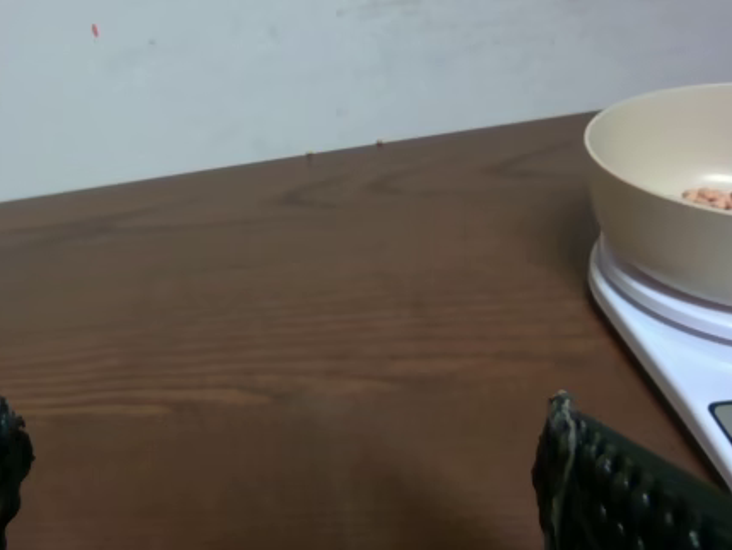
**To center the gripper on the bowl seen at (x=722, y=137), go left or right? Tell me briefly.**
Right, I think.

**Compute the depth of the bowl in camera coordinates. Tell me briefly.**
Roughly 0.338 meters.

